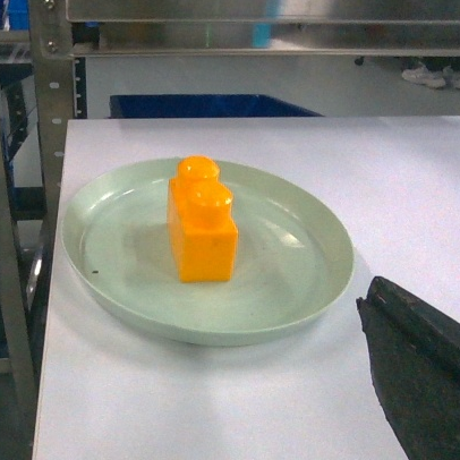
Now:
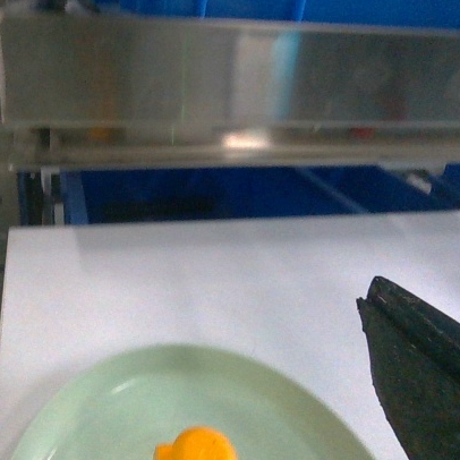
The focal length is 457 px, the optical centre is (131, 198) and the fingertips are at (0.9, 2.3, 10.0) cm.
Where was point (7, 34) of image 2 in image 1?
out of view
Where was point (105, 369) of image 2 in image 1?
[138, 168]
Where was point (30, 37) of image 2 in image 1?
out of view
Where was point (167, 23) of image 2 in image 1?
out of view
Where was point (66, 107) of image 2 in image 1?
[112, 7]
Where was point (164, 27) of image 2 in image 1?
out of view
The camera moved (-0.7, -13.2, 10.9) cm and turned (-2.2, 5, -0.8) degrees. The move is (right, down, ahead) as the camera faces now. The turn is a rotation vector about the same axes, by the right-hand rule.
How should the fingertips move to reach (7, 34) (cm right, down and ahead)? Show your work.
Same point in image 1: out of view, so can't triangulate
Depth: about 26.9 cm
Right of the camera = (x - centre x) * depth / focal length = (7 - 131) * 26.9 / 457 = -7.3 cm
Down from the camera = (y - centre y) * depth / focal length = (34 - 198) * 26.9 / 457 = -9.7 cm
Offset = (right, down, depth) - fingertips = (-7.3, -9.7, 26.9) - (0.9, 2.3, 10.0) = (-8.2, -12.0, 16.9) cm
Between the fingers? no
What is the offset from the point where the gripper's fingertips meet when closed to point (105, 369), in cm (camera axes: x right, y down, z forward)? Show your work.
Same point in image 1: (138, 168)
Lens distortion: small
With the camera's turn undone = (138, 168) rotated by (2.2, -5, 0.8) degrees = (99, 150)
Disparity in y = 150 - 369 = -219 px
Pixels from centre = 150 - 198 = -48 px
Depth = (focal length * move down - pixels from centre * move ahead) / disparity = (457 * (-13.2) - (-48) * 10.9) / (-219) = (-6032.4 - (-523.2)) / (-219) = -5509.2 / (-219) = 25.2 cm
Right of the camera = (x - centre x) * depth / focal length = (105 - 131) * 25.2 / 457 = -1.4 cm
Down from the camera = (y - centre y) * depth / focal length = (369 - 198) * 25.2 / 457 = 9.4 cm
Offset = (right, down, depth) - fingertips = (-1.4, 9.4, 25.2) - (0.9, 2.3, 10.0) = (-2.3, 7.1, 15.2) cm
Between the fingers? no
